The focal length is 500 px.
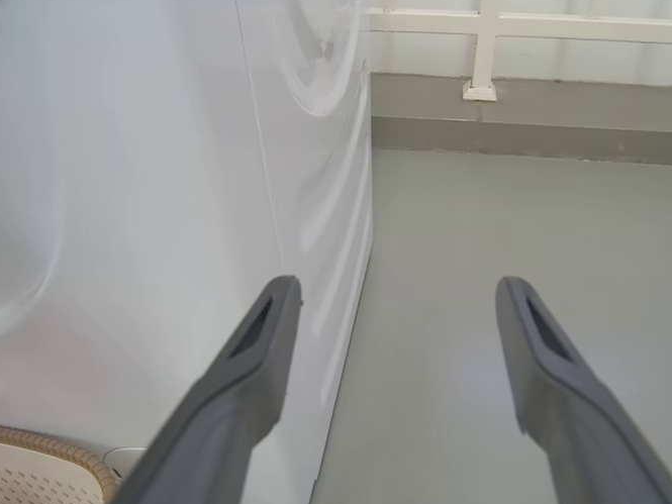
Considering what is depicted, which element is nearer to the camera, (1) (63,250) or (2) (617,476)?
(2) (617,476)

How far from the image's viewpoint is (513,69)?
118.4cm

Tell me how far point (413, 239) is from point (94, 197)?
2.077 feet

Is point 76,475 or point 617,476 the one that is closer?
point 617,476

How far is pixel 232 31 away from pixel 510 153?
0.93m

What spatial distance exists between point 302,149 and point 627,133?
0.88m

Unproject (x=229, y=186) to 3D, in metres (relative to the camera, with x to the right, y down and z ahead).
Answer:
(-0.051, -0.032, 0.244)

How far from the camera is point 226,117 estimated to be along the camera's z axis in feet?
0.77

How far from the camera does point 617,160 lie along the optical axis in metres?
1.00

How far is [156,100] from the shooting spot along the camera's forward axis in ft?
0.69

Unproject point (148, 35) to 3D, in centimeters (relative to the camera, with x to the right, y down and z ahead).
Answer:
(-7.2, -8.3, 19.5)

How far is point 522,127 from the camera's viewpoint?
1013 millimetres

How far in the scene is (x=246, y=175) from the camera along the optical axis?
0.26 metres

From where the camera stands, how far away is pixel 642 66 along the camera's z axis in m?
1.12

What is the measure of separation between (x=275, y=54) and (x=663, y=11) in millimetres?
1087

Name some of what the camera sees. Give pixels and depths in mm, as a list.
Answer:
- cream railing (645,36): 979 mm
- white front-loading washing machine (139,152): 229 mm

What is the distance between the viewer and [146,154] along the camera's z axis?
0.752 feet

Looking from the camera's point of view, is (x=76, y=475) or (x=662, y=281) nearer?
(x=76, y=475)
